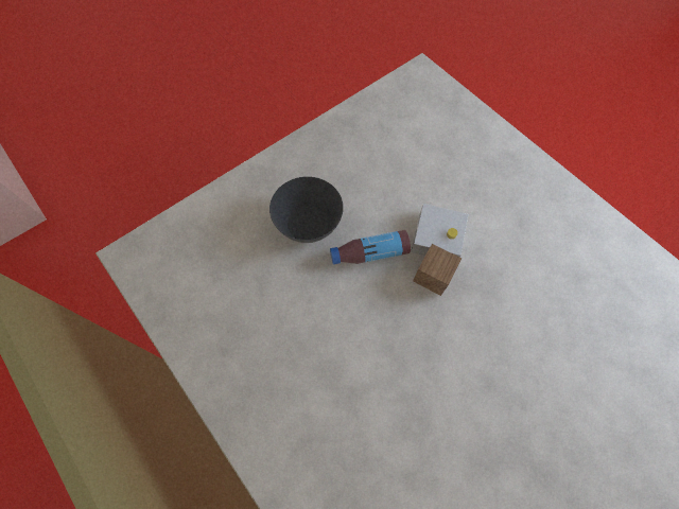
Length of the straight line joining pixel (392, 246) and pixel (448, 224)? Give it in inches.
4.6 inches.
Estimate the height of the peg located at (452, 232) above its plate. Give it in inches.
0.4 inches.
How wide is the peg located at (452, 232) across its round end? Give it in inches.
0.7 inches.
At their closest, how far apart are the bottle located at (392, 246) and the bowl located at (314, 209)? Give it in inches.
0.8 inches.
